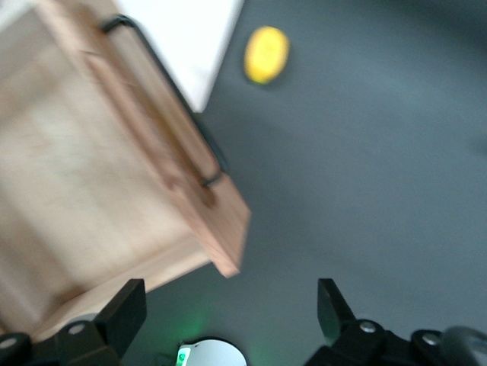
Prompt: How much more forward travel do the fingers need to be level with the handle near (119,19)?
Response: Roughly 104mm.

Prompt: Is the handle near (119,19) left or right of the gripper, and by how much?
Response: Left by 95mm.

